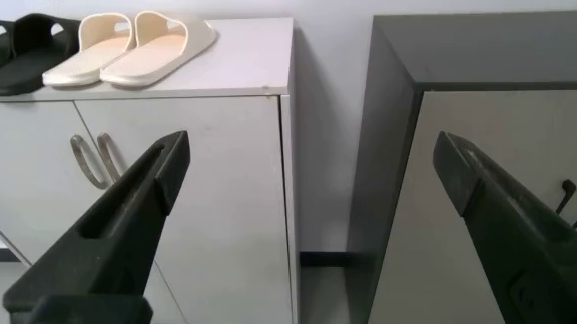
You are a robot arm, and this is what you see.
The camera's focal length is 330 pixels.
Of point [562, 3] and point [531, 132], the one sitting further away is point [562, 3].
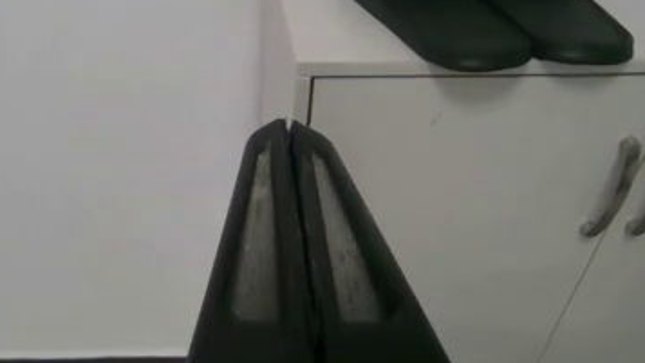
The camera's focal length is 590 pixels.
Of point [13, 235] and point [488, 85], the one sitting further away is point [13, 235].
